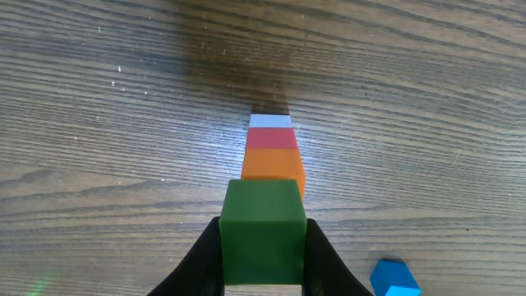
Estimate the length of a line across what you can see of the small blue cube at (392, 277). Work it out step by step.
Real span: about 3.4 cm
Edge pixels: (370, 277), (412, 277)
Span in the image = 412 - 370 = 42 px
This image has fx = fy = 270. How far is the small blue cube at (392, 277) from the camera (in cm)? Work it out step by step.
Distance from the camera = focal length * real span / span in the image = 270 * 3.4 / 42 = 21.9 cm
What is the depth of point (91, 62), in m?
0.163
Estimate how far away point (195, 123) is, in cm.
18.0
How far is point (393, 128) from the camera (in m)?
0.181
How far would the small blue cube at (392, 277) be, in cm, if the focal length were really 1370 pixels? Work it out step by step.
Distance from the camera = focal length * real span / span in the image = 1370 * 3.4 / 42 = 110.9 cm
